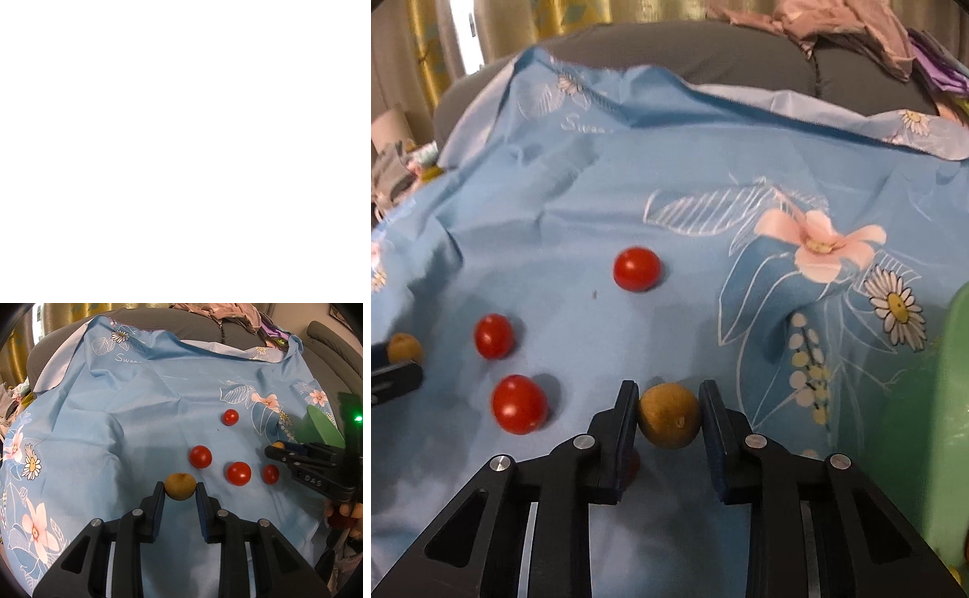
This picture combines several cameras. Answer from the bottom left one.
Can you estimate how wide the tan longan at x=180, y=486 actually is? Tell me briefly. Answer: Around 0.026 m, I'd say.
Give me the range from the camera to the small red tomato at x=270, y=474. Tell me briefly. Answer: Close to 0.165 m.
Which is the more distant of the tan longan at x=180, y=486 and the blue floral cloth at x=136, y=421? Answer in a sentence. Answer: The blue floral cloth is deeper.
